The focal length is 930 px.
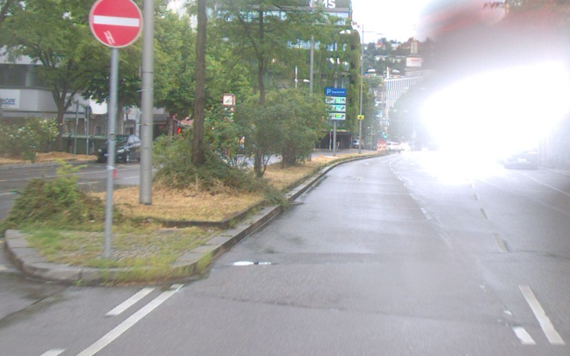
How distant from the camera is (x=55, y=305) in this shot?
928 cm

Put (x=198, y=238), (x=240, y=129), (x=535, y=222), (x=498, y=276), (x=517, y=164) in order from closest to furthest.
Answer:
(x=498, y=276)
(x=198, y=238)
(x=535, y=222)
(x=240, y=129)
(x=517, y=164)

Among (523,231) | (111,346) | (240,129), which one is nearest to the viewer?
(111,346)

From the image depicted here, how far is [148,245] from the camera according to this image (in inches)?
518

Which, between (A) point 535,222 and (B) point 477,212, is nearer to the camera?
(A) point 535,222

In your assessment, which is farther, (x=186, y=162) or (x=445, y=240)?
(x=186, y=162)

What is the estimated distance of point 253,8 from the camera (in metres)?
32.3

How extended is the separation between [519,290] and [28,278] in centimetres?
559

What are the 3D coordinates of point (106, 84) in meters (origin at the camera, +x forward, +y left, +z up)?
(69.42, 12.96, 6.54)

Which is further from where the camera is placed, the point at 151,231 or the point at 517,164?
the point at 517,164

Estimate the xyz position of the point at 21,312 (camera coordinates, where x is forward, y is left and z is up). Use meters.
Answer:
(8.97, 2.42, -1.18)

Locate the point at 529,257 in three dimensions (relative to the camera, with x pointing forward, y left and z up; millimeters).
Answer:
(12754, -3422, -1065)

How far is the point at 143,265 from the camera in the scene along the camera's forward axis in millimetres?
10673

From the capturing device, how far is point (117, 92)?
69.2 meters

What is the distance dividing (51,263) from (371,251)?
469 cm

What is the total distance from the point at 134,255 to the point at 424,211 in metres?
10.9

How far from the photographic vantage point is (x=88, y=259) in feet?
38.0

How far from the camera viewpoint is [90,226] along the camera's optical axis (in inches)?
588

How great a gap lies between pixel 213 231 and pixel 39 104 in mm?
57004

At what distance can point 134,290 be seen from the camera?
35.9 ft

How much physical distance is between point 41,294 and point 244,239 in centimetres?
558

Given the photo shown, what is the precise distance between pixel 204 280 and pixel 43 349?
4.09 metres

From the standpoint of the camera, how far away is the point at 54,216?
15177 mm
